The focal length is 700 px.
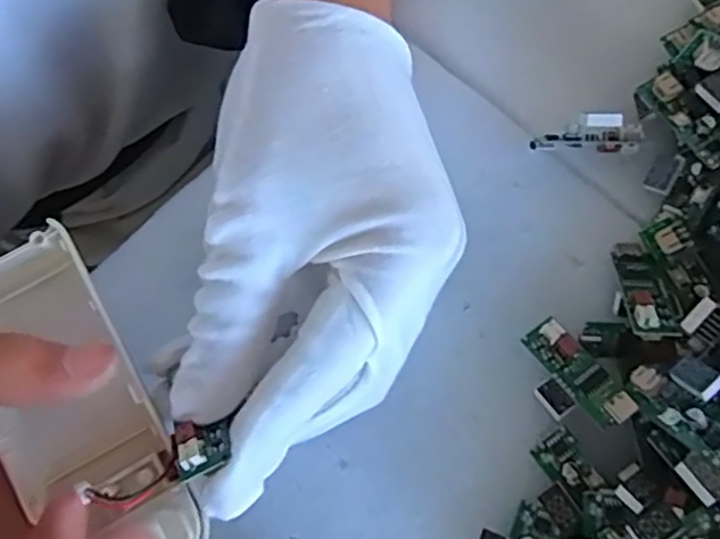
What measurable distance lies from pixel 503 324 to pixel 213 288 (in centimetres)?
10.3

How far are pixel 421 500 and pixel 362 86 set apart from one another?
131mm

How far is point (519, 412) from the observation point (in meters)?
0.234

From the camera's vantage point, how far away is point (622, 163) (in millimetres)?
250

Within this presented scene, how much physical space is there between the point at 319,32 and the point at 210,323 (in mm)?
86

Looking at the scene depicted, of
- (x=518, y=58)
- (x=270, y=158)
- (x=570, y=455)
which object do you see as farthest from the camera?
(x=518, y=58)

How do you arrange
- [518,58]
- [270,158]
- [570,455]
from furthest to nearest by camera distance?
[518,58], [570,455], [270,158]

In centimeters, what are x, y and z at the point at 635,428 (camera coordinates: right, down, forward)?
(8.6, 4.9, 22.2)

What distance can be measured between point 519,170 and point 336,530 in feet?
0.450

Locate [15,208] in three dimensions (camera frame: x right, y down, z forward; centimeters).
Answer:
(-15.1, -2.7, 30.9)

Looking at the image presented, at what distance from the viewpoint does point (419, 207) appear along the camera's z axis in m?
0.185

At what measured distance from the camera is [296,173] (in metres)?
0.185

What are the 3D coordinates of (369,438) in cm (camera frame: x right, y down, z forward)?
(0.3, 5.5, 23.4)

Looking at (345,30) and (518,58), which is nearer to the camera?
(345,30)

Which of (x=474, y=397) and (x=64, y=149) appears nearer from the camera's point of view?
(x=474, y=397)

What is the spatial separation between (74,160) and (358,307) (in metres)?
0.187

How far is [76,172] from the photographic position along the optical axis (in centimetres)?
31.9

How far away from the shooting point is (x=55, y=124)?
0.277 meters

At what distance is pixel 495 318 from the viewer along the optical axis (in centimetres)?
24.1

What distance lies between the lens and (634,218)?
24.8 centimetres

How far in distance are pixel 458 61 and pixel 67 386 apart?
17.4 centimetres

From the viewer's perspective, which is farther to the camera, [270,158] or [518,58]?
[518,58]

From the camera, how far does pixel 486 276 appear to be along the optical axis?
24.5 cm
